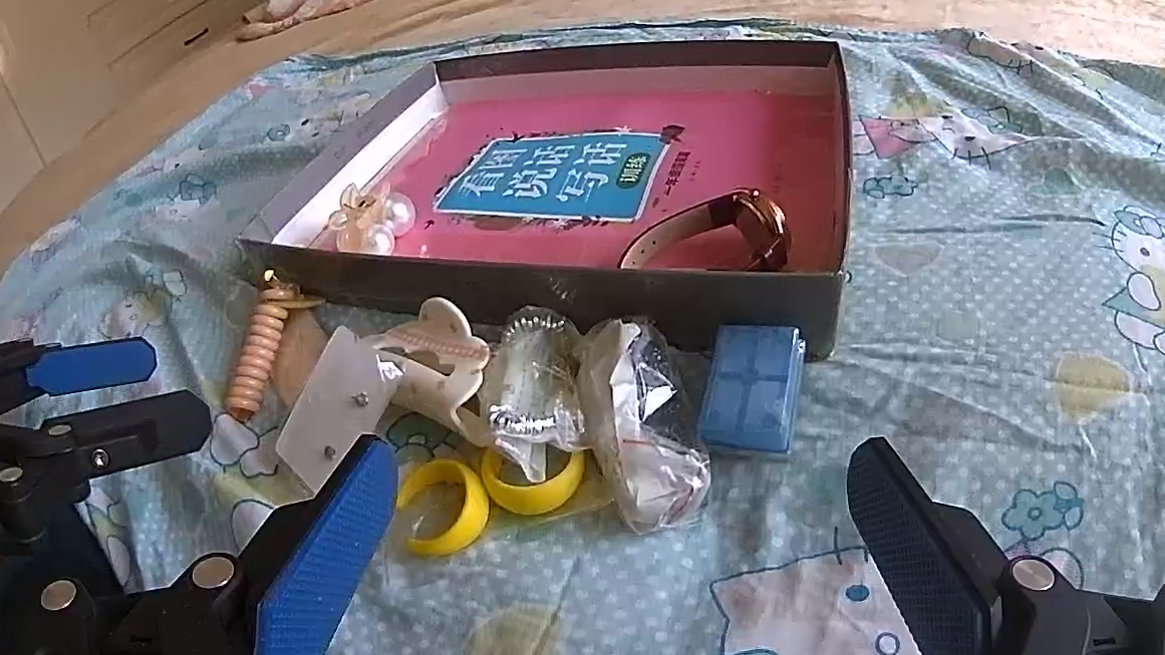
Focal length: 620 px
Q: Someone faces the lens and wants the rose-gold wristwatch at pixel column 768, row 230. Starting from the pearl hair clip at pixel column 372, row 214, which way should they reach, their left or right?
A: left
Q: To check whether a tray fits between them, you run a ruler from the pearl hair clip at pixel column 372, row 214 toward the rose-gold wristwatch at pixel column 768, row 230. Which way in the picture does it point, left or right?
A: right
